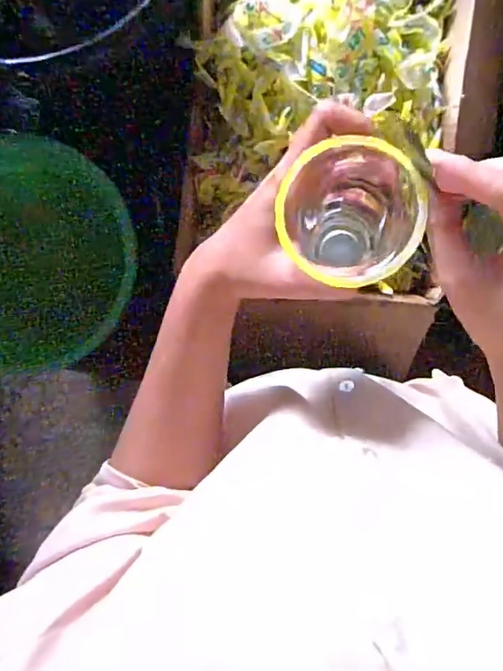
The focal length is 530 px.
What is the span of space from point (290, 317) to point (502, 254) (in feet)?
0.754

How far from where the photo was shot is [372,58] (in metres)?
0.450

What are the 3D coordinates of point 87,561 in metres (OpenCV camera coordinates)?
(-0.092, 0.126, 0.298)

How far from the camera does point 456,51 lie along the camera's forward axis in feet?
1.532

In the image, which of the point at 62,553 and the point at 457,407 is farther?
the point at 457,407

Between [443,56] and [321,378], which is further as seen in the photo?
[443,56]

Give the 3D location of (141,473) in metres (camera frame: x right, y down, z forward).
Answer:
(-0.071, 0.089, 0.344)

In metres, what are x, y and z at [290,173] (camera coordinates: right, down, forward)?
(0.020, -0.082, 0.268)

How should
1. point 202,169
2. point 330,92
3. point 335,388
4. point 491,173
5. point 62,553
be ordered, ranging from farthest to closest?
point 202,169 > point 330,92 > point 335,388 > point 62,553 > point 491,173

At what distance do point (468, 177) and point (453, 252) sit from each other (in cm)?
4.0

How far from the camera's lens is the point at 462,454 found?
300mm

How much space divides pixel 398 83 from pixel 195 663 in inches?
17.60

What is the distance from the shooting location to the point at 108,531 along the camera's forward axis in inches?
12.60

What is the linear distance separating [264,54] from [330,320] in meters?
0.225

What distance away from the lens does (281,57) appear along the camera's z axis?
433mm

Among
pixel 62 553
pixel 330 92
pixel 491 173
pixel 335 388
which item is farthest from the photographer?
pixel 330 92

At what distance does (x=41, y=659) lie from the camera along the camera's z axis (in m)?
0.229

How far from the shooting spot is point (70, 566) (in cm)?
29.6

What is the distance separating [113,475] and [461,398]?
24.9 cm

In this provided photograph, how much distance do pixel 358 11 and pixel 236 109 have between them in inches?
4.91

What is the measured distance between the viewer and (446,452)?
0.301m

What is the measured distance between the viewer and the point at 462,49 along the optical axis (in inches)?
18.18

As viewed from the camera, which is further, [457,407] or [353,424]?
[457,407]
